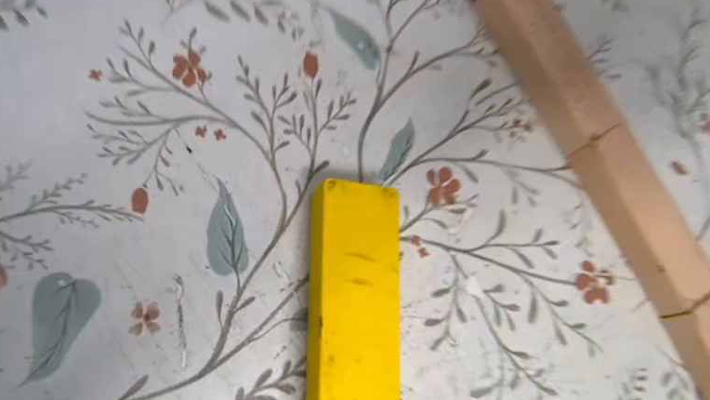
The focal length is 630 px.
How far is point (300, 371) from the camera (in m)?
0.214
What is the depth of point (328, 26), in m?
0.247
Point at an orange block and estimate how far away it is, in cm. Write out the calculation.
Position in the image: (518, 11)
Edge pixels: (517, 78), (576, 41)
Apparent size = sqrt((576 - 517)^2 + (78 - 41)^2) = 70 px
Actual size: about 2.8 cm
Depth = focal length * actual size / apparent size = 630 * 2.8 / 70 = 25.2 cm
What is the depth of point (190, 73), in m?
0.225
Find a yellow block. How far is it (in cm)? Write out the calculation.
Position in the image: (350, 392)
Edge pixels: (309, 323), (399, 323)
Apparent size = 399 - 309 = 90 px
Actual size: about 3.1 cm
Depth = focal length * actual size / apparent size = 630 * 3.1 / 90 = 21.7 cm
